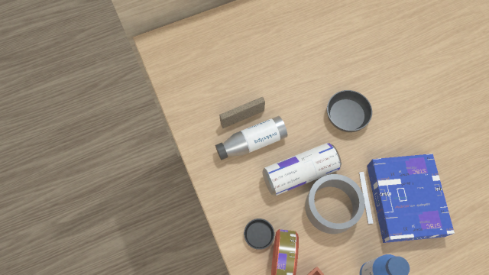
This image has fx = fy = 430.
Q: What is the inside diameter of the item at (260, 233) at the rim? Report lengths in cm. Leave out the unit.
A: 4.9
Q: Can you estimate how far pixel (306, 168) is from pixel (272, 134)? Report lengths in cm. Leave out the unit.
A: 9.1
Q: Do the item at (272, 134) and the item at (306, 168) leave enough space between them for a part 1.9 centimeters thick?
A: yes
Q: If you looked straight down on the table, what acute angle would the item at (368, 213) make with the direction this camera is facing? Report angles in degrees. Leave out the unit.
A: 4
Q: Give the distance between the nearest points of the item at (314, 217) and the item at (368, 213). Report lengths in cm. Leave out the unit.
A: 1.2
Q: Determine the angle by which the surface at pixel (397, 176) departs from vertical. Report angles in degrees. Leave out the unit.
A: 90
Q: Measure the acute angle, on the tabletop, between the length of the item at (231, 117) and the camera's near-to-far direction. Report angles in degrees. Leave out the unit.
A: 65
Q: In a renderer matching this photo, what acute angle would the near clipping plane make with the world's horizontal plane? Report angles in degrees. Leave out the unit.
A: 22
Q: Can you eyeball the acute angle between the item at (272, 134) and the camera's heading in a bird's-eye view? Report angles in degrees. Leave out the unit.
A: 67
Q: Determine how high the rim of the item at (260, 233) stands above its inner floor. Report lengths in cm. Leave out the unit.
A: 1.0
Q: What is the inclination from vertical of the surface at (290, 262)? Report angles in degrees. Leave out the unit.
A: 72
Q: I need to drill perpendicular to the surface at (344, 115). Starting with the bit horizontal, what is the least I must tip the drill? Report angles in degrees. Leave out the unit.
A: 90
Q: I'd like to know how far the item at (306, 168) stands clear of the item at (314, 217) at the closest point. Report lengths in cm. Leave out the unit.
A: 0.5
